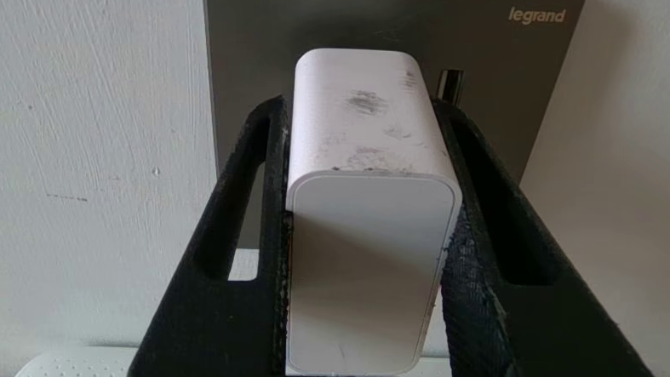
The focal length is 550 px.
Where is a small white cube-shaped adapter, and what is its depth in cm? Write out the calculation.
Location: (374, 198)
Edge pixels: (289, 209), (456, 215)
Size in the image = sqrt((456 - 289)**2 + (215 - 209)**2) = 167 px
Real size ~ 2.9 cm
Depth = focal length * real size / size in the image = 550 * 2.9 / 167 = 9.6 cm
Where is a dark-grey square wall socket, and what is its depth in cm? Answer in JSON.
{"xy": [483, 28], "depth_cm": 12.3}
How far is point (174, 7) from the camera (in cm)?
13.1
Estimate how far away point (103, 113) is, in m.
0.150
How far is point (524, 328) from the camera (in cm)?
7.2
